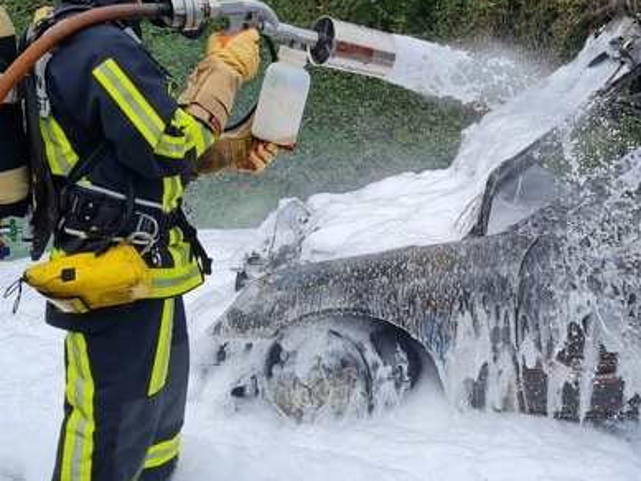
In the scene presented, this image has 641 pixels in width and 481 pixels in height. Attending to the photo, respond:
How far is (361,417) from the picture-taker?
134 inches

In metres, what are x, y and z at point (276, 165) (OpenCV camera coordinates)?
(-0.40, -0.69, 8.12)

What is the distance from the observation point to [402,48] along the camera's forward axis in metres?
3.44

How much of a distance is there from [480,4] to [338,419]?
227 inches

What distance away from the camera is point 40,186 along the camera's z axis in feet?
8.64

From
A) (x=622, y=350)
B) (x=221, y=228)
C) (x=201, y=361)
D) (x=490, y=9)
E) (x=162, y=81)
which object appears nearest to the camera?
(x=162, y=81)

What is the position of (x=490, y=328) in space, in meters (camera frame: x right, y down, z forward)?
(0.62, 0.32, 3.19)

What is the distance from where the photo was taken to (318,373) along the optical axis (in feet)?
11.1

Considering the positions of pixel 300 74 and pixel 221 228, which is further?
pixel 221 228

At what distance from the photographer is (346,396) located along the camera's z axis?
133 inches

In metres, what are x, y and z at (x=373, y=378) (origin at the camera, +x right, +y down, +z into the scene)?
(0.20, 0.52, 3.36)

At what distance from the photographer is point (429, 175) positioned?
4396 millimetres

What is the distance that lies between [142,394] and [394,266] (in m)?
1.05

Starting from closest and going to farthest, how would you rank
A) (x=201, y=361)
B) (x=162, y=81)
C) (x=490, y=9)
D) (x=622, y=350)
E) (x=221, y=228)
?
(x=162, y=81) → (x=622, y=350) → (x=201, y=361) → (x=221, y=228) → (x=490, y=9)

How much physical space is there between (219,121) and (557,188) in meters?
1.46

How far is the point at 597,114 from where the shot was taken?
343cm

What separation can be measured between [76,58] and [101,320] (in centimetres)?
75

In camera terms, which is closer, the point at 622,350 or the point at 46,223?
the point at 46,223

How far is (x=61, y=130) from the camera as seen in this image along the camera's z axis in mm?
2571

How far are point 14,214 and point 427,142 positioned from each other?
19.4ft

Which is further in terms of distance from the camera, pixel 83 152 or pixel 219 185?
pixel 219 185

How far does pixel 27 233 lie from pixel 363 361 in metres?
1.30

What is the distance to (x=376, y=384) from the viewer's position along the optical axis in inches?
133
